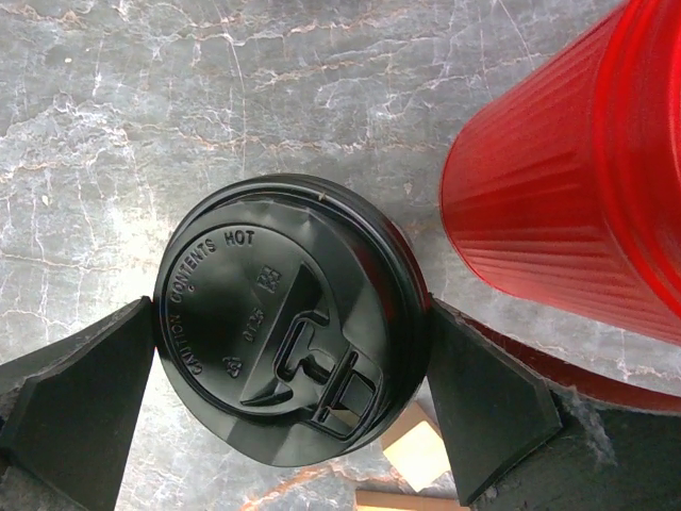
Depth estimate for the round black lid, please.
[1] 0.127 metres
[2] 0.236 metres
[1] 0.127 metres
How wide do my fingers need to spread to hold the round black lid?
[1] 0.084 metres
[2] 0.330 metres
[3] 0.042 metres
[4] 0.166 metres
[1] 0.084 metres
